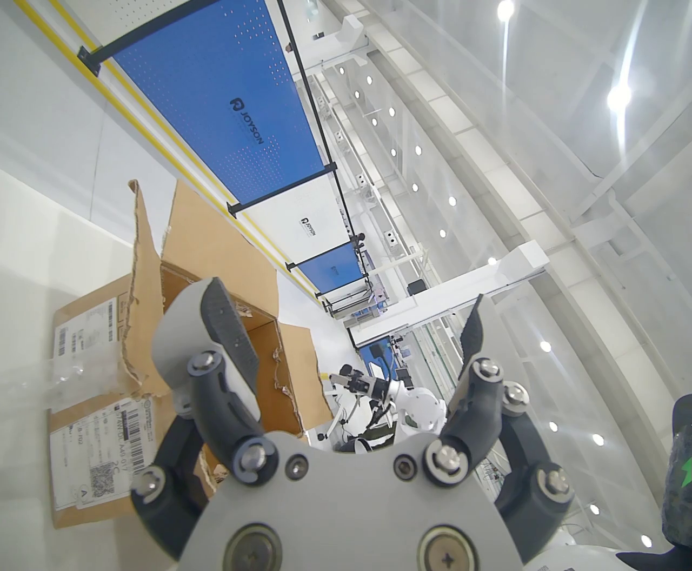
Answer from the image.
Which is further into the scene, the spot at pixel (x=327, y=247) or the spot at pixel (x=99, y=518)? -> The spot at pixel (x=327, y=247).
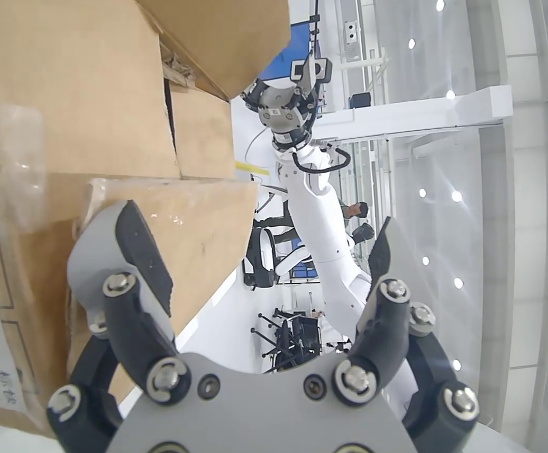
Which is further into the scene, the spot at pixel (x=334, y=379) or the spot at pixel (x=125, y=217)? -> The spot at pixel (x=125, y=217).
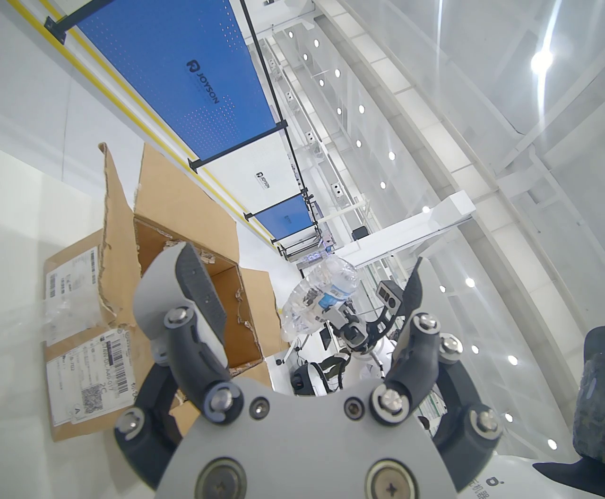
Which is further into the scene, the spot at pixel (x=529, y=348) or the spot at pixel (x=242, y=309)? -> The spot at pixel (x=529, y=348).
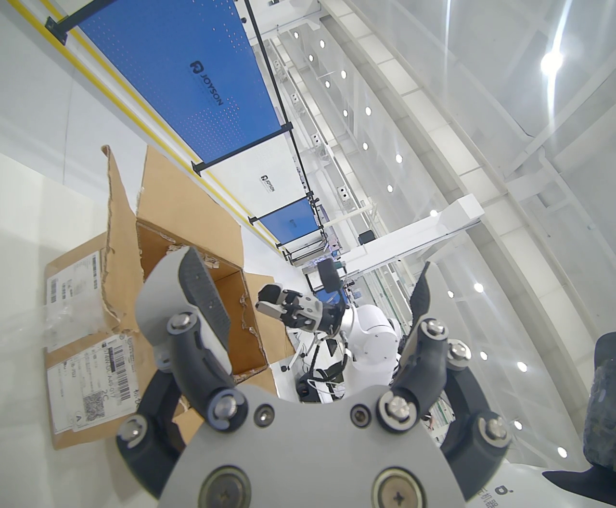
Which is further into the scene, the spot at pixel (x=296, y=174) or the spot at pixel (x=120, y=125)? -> The spot at pixel (x=296, y=174).
